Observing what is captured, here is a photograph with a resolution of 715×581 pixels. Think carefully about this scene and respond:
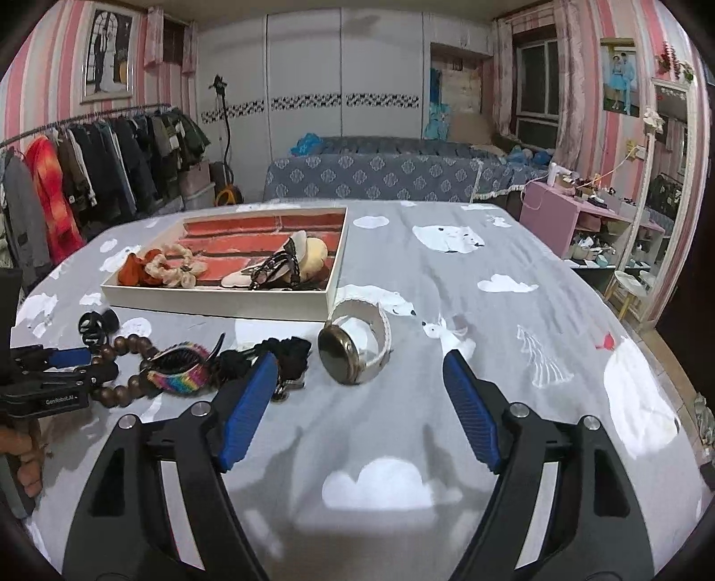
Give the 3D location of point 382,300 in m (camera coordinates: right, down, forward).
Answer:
(0.026, 0.016, 0.279)

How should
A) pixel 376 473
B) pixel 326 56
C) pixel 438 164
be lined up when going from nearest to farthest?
pixel 376 473
pixel 438 164
pixel 326 56

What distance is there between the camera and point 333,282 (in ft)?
0.872

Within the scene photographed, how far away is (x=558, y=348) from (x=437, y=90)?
3.780m

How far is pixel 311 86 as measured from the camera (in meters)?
2.696

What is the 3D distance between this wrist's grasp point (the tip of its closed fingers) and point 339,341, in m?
0.060

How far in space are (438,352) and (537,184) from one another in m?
1.769

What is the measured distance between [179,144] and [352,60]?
2.212m

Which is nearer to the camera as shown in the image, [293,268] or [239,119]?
[293,268]

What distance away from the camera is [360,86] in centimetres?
273.9

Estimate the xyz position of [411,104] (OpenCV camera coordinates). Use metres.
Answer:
(0.687, -2.251, 2.880)

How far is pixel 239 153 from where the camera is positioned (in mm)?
3067

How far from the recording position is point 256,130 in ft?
9.653

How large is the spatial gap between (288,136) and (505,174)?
2.644m

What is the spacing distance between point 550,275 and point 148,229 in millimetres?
783

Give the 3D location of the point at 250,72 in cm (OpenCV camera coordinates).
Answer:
(-132.4, -263.6, 248.6)

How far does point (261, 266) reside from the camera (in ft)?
0.929

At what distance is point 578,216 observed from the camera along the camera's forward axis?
121.4 centimetres

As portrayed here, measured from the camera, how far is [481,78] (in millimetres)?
2670

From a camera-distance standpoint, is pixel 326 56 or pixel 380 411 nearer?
pixel 380 411

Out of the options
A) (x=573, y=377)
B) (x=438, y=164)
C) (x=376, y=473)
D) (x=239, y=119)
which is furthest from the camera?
(x=239, y=119)

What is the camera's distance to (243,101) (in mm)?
2702

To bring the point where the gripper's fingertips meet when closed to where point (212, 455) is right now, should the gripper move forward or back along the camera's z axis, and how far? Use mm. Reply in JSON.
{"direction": "back", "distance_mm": 75}

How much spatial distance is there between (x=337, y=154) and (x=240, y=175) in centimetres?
240.0

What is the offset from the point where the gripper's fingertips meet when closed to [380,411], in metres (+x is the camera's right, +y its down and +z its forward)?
(0.015, 0.050, 0.046)

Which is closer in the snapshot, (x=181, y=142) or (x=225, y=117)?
(x=181, y=142)

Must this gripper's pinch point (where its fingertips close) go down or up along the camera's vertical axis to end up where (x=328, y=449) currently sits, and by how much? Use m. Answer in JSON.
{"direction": "down", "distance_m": 0.067}
